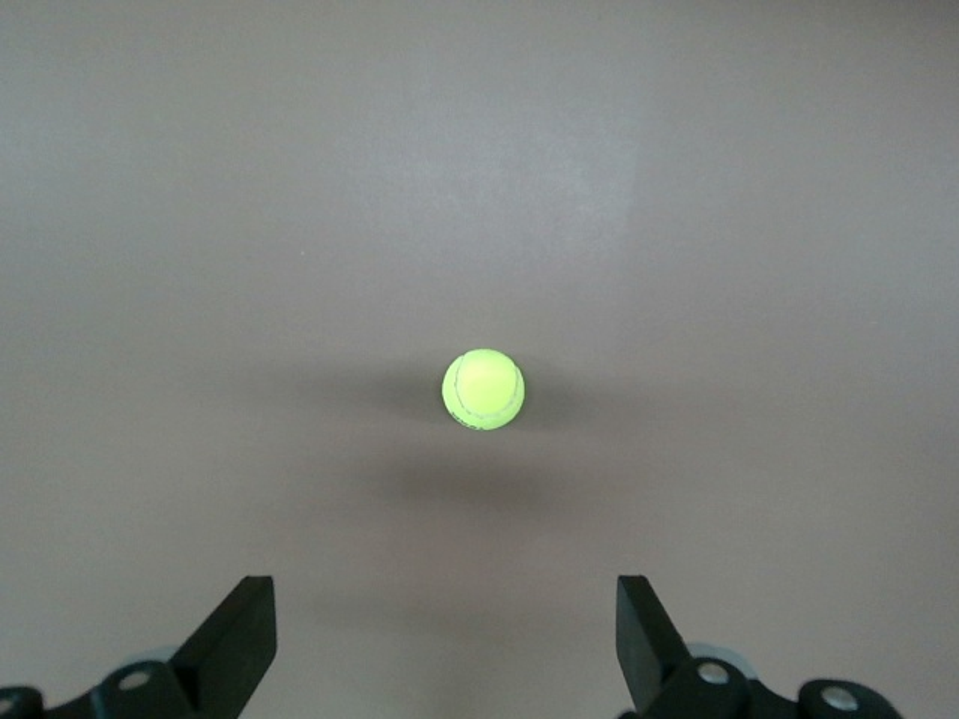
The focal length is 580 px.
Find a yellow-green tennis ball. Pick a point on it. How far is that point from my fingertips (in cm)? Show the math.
Where the fingertips would meet: at (447, 585), depth: about 16.4 cm
Yellow-green tennis ball: at (484, 390), depth: about 46.0 cm
Ahead = object depth - fingertip depth = 46.0 - 16.4 = 29.6 cm
Right of the fingertips: about 1.1 cm
Down from the fingertips: about -4.3 cm
Straight-line distance = sqrt(ahead^2 + right^2 + down^2) = sqrt(29.6^2 + 1.1^2 + (-4.3)^2) = 29.9 cm
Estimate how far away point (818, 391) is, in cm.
50.4
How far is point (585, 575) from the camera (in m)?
0.54
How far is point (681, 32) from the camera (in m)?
0.46
